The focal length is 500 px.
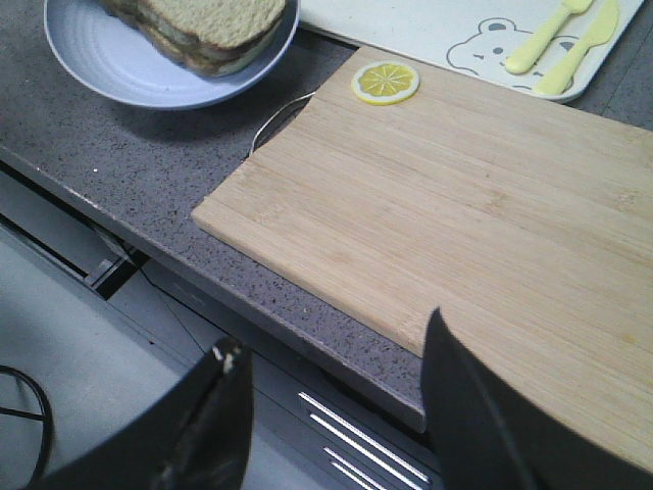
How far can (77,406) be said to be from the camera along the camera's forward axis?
122.0 centimetres

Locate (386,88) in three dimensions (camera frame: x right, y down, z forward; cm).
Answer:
(5.4, -12.4, 43.1)

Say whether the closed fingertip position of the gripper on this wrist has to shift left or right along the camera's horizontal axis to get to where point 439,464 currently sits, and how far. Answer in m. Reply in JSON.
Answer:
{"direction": "right", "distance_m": 0.019}

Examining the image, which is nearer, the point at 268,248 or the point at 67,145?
the point at 268,248

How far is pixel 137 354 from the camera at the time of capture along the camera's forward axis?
1.28 m

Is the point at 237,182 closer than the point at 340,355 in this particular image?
No

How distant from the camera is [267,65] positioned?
1.425ft

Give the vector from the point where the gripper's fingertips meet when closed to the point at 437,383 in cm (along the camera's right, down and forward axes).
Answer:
(1.8, -0.4, -2.3)

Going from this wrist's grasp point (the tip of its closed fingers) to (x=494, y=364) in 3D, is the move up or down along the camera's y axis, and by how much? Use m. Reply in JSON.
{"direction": "down", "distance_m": 0.042}

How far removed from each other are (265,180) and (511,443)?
334 mm

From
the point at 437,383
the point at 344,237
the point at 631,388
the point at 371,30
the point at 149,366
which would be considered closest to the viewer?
the point at 437,383

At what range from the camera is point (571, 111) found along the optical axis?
0.39 meters

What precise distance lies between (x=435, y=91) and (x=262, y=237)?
19.8cm

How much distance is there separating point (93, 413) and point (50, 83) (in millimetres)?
932

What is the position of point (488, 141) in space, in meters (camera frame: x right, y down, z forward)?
(0.126, -0.070, 0.386)

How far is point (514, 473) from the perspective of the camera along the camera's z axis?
0.208ft

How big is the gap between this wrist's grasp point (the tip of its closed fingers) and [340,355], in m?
0.20

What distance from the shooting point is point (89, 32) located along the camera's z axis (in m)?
0.48

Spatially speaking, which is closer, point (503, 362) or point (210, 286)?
point (503, 362)

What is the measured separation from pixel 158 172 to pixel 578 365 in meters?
0.34

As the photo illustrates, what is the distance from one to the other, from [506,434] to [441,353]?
2.8 cm

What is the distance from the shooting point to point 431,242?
0.34m

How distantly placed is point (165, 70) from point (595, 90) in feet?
1.25

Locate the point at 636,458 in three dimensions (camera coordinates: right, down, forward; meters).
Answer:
(0.154, 0.111, 0.249)

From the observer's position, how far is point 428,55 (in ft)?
1.57

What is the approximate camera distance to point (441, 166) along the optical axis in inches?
14.80

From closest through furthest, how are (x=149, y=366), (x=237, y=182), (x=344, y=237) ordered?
1. (x=344, y=237)
2. (x=237, y=182)
3. (x=149, y=366)
